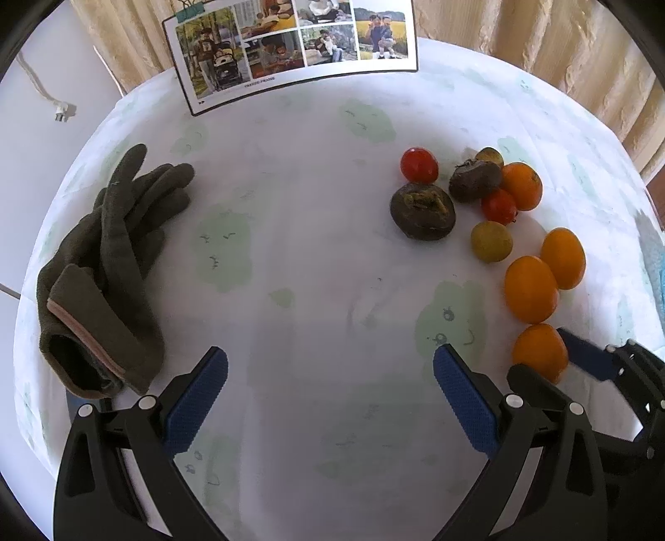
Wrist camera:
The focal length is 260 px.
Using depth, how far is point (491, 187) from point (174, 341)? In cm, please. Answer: 23.2 cm
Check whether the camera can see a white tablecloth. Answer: yep
